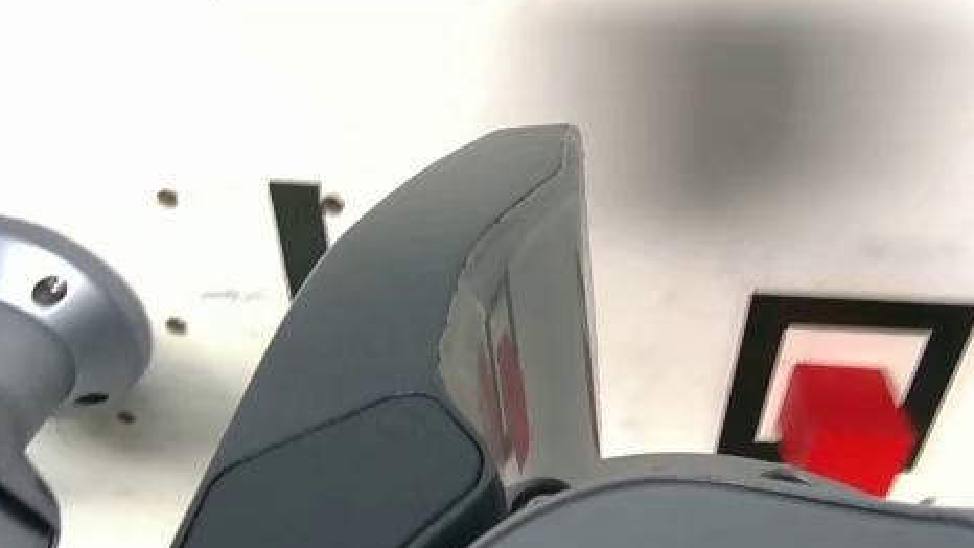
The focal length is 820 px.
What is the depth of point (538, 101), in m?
0.29
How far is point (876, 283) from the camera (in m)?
0.33
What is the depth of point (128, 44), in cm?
27.8
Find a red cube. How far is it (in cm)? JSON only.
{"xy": [849, 436], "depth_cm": 32.2}
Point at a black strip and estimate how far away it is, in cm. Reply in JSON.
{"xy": [295, 201], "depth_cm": 31.2}
